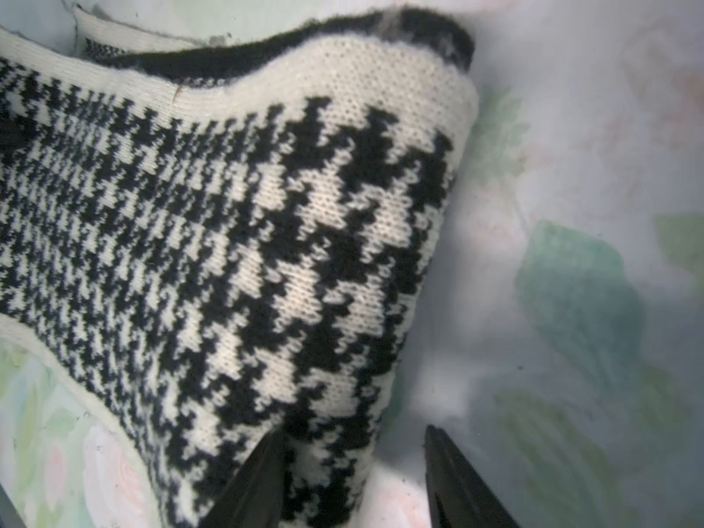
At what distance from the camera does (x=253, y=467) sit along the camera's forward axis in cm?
7.4

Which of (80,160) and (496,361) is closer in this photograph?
(496,361)

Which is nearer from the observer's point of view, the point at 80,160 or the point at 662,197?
the point at 662,197

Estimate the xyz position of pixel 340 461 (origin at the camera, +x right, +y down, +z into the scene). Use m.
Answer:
(-0.004, 0.060, 0.095)

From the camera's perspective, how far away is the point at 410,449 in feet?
0.37

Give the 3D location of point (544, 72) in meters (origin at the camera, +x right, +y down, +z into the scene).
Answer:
(0.067, -0.063, 0.107)

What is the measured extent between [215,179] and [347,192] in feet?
0.22

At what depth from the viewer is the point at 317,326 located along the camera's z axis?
0.291 feet

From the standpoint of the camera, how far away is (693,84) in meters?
0.09

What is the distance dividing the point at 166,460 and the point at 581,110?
18.9 centimetres

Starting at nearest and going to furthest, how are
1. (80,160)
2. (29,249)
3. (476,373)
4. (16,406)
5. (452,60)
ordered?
(452,60), (476,373), (80,160), (29,249), (16,406)

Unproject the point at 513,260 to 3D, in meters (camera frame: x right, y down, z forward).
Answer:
(0.056, -0.001, 0.106)

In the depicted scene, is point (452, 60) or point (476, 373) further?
point (476, 373)

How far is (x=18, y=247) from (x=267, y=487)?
0.902ft

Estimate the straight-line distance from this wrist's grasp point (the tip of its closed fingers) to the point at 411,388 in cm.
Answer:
3.4

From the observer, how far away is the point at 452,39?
86 mm

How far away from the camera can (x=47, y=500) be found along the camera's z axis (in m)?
0.21

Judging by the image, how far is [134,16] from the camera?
21.8 cm

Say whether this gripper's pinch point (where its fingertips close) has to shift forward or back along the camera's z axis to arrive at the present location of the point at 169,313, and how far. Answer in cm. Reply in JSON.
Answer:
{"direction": "forward", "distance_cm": 2.9}

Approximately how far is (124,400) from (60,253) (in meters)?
0.11

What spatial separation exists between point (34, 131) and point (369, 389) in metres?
0.29

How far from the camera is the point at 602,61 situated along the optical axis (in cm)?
10.1

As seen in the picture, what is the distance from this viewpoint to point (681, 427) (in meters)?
0.09

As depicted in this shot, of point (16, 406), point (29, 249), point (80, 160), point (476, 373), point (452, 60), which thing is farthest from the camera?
point (16, 406)

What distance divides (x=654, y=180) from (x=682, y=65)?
0.107 feet

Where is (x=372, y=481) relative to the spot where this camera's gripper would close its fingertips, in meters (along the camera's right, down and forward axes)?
(0.010, 0.029, 0.024)

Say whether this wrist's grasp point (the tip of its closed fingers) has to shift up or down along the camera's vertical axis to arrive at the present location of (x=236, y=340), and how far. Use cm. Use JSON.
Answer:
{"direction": "up", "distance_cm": 2.9}
